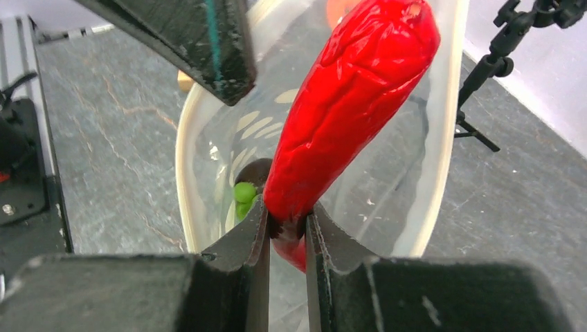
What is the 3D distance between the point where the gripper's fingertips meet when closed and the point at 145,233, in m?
0.282

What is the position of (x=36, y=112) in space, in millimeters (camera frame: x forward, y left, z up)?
(434, 374, 80)

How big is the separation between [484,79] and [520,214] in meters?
0.201

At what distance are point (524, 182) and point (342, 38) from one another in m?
0.488

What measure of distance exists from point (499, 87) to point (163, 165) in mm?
575

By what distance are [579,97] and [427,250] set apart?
364 millimetres

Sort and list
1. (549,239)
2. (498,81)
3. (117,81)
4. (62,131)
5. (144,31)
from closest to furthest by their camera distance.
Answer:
1. (144,31)
2. (549,239)
3. (62,131)
4. (117,81)
5. (498,81)

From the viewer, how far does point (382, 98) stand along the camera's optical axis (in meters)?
0.072

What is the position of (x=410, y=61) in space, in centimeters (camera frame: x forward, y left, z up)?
(6.7, -2.7, 2.4)

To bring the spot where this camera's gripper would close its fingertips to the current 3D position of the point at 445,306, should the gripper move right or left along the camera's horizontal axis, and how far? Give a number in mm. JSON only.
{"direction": "right", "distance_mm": 17}

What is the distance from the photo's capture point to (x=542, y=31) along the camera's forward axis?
47.7cm

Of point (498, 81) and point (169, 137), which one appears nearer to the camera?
point (169, 137)

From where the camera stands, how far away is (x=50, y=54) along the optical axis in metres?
0.497

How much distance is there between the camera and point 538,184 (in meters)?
0.431

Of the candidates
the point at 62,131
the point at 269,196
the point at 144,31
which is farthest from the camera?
the point at 62,131

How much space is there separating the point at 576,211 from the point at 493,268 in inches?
21.09

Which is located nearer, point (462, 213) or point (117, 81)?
point (462, 213)

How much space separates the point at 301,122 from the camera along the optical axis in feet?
0.280

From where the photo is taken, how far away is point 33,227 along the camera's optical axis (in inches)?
13.91

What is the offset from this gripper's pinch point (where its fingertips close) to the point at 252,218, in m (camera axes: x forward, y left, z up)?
(-0.040, 0.013, -0.002)

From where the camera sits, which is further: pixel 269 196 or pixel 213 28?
pixel 269 196

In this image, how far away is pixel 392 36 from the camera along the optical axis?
6.5 cm

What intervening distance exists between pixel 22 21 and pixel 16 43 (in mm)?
59

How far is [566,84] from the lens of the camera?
0.471 meters

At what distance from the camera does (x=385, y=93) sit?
0.234ft

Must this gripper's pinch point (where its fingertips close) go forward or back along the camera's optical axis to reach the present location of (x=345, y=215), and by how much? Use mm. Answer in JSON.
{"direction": "forward", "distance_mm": 239}

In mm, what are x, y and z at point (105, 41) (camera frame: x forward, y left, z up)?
(523, 329, 222)
